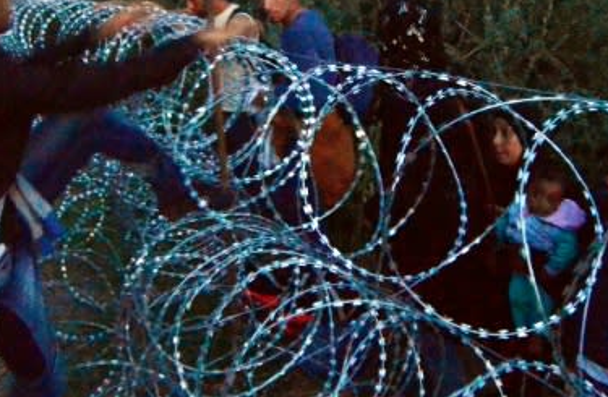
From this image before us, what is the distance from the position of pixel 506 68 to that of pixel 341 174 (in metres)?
2.02

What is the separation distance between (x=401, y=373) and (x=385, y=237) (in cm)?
94

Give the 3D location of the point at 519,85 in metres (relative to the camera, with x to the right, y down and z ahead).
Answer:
(1.39, -0.73, 5.48)

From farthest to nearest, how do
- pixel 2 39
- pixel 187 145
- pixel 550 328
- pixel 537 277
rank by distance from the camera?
pixel 2 39, pixel 187 145, pixel 537 277, pixel 550 328

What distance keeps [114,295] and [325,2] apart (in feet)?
10.3

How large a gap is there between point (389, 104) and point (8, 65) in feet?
6.78

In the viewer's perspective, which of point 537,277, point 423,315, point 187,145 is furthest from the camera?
point 187,145

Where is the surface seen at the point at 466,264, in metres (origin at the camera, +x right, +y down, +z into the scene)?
(0.75, 0.31, 3.88)

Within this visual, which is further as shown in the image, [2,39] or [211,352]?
[2,39]

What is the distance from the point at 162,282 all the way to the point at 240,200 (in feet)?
4.02

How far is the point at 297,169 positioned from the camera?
3221mm

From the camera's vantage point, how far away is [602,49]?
5412 millimetres

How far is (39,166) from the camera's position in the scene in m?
3.16

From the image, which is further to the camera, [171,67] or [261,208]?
[261,208]

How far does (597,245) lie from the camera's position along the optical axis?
2.22 meters

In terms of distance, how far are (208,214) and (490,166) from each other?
49.9 inches

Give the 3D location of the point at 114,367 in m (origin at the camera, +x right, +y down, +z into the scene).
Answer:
(-0.93, 0.83, 4.22)

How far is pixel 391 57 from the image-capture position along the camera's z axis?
13.3ft

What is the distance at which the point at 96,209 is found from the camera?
6260mm

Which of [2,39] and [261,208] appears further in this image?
[2,39]

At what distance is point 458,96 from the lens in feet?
11.9

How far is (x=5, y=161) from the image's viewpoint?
105 inches

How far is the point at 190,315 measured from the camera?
15.5ft
